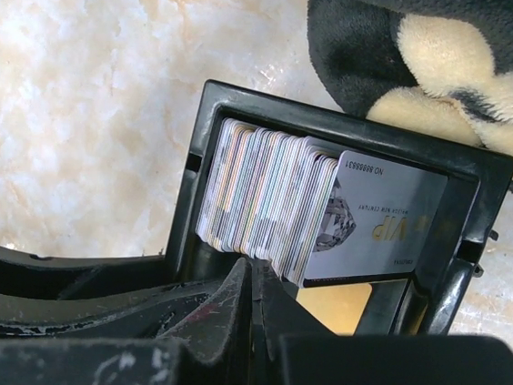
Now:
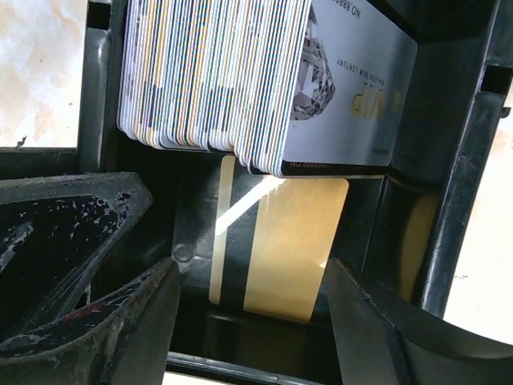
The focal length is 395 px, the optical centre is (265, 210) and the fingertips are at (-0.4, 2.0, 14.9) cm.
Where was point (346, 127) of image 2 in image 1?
[365, 250]
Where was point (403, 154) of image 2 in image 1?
[422, 264]
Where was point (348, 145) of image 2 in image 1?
[367, 261]
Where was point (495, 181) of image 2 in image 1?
out of view
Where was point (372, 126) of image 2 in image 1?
[393, 244]
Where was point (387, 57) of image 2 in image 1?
[411, 194]
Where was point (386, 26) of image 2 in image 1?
[410, 173]
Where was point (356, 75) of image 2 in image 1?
[377, 212]
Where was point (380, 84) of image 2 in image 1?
[403, 213]
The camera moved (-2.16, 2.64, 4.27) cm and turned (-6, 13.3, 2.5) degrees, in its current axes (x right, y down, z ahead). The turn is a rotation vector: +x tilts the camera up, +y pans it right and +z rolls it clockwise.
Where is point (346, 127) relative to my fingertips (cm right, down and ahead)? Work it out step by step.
Same point in image 1: (365, 250)
Lens distortion: small
Corrected for the turn = (365, 250) rotated by (6, -13.3, -2.5) degrees = (272, 205)
Parallax in y = 205 − 127 = 78 px
Pixels from centre = 205 − 210 = -5 px
Depth = (focal length × move down − pixels from centre × move ahead) / parallax = (395 × 2.64 − (-5) × 4.27) / 78 = (1042.8 − (-21.35)) / 78 = 1064.15 / 78 = 13.6 cm
Right of the camera = (x − centre x) × depth / focal length = (346 − 265) × 13.6 / 395 = 2.8 cm
Down from the camera = (y − centre y) × depth / focal length = (127 − 210) × 13.6 / 395 = -2.9 cm
From the fingertips = (right, down, depth) − fingertips = (2.8, -2.9, 13.6) − (-0.4, 2.0, 14.9) = (3.2, -4.9, -1.3) cm
Between the fingers? no
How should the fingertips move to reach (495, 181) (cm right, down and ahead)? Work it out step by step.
Same point in image 1: out of view, so can't triangulate
Depth ≈ 18.4 cm
Right of the camera = (x − centre x) × depth / focal length = (495 − 265) × 18.4 / 395 = 10.7 cm
Down from the camera = (y − centre y) × depth / focal length = (181 − 210) × 18.4 / 395 = -1.4 cm
From the fingertips = (right, down, depth) − fingertips = (10.7, -1.4, 18.4) − (-0.4, 2.0, 14.9) = (11.1, -3.4, 3.5) cm
Between the fingers? no
